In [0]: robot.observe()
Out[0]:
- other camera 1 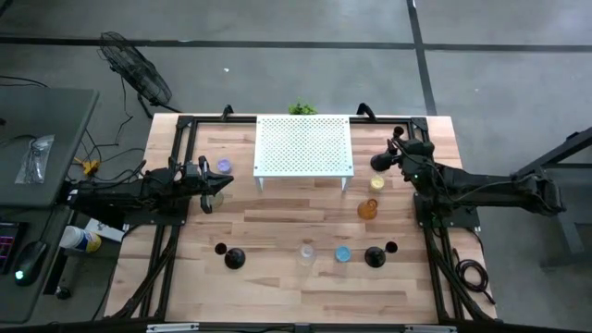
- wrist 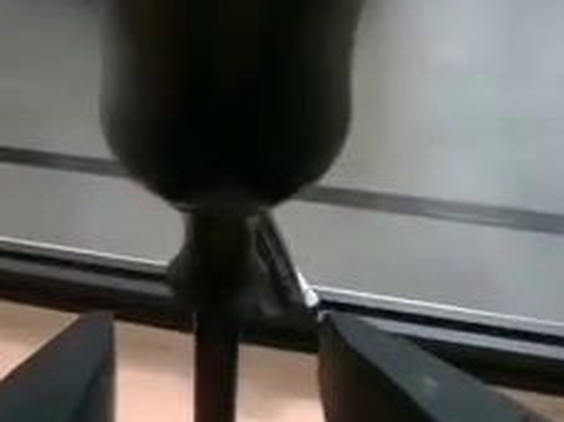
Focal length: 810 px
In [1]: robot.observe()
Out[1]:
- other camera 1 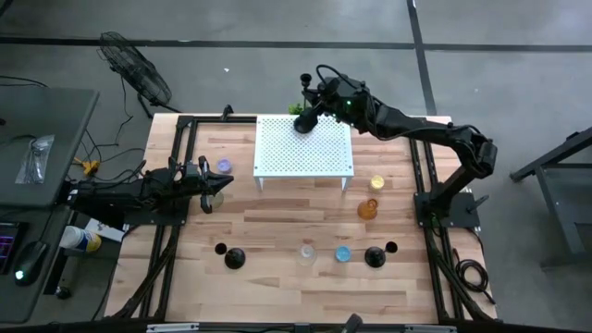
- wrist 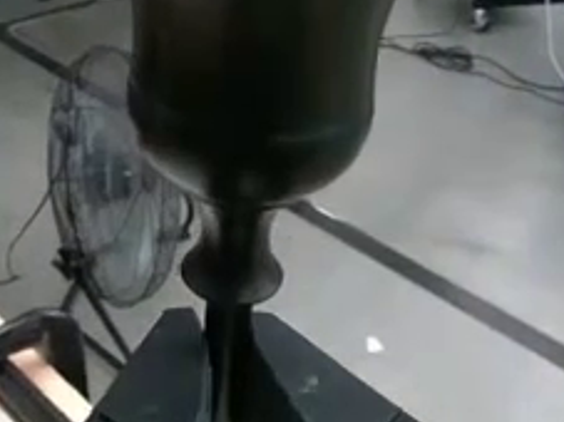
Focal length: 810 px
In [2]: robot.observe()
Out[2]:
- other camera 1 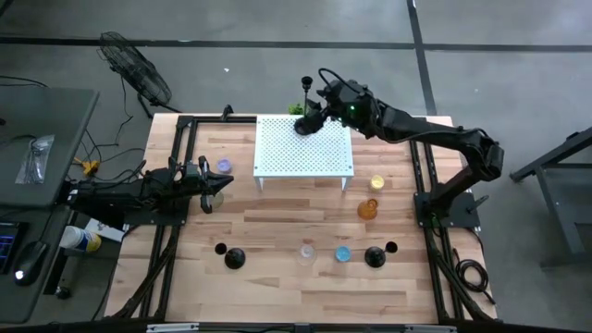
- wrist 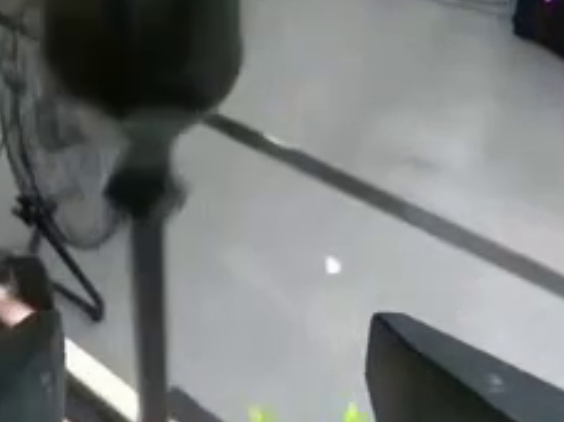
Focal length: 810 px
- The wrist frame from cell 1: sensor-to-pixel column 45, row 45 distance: 3110 mm
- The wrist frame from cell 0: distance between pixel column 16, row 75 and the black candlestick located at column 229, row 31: 2513 mm
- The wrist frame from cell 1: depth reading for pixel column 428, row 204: 2354 mm
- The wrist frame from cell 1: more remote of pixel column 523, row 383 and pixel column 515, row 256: Pixel column 515, row 256
